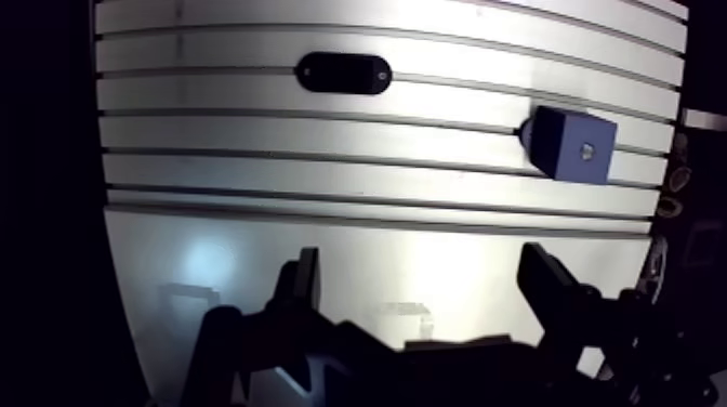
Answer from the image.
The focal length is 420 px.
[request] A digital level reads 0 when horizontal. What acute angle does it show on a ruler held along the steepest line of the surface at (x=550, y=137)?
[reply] 85 deg
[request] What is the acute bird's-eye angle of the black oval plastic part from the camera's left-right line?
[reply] 4 deg
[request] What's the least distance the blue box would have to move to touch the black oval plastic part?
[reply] 16.8cm
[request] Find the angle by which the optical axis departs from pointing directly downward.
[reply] 19 deg
